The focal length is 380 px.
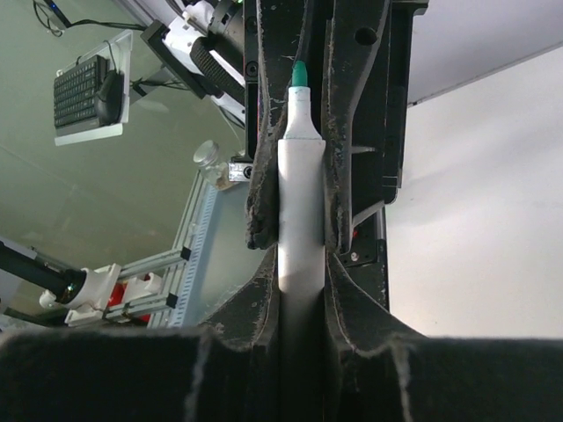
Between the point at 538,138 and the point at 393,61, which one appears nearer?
the point at 393,61

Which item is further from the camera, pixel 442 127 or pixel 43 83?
pixel 43 83

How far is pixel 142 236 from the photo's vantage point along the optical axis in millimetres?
1750

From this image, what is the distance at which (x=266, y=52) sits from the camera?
12.9 centimetres

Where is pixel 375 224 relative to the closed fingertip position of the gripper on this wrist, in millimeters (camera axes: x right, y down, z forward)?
(153, 7, 496)

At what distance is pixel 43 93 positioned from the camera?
1159 millimetres

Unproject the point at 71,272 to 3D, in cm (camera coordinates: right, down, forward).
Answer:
(-54.2, 15.9, 101.7)

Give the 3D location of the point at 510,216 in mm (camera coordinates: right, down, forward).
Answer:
(325, 8, 514)

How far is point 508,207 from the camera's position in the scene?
1.720ft

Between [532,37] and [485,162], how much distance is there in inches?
11.62

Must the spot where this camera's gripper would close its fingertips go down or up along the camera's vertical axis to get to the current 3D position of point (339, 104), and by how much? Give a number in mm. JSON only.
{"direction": "up", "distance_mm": 49}

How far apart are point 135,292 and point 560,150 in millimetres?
948

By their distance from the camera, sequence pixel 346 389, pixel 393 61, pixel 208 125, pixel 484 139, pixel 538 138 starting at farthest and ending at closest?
pixel 208 125 > pixel 484 139 > pixel 538 138 > pixel 393 61 > pixel 346 389

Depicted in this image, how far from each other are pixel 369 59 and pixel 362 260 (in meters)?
0.525

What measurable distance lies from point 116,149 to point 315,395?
54.54 inches

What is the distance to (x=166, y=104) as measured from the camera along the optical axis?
1091mm

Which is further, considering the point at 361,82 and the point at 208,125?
the point at 208,125

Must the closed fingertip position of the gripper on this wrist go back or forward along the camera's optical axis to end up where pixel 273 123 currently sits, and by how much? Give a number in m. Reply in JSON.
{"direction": "back", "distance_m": 0.037}

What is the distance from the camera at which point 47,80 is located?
110.7 centimetres

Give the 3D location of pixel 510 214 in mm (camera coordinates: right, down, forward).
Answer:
(326, 6, 516)

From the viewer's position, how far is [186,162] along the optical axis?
127.3 centimetres

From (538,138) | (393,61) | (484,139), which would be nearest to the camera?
(393,61)

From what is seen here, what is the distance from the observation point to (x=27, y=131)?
1304 millimetres

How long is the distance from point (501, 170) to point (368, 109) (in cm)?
51.2

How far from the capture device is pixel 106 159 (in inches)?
54.64

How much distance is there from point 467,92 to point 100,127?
0.716 m

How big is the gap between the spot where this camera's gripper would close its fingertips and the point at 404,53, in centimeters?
9.9
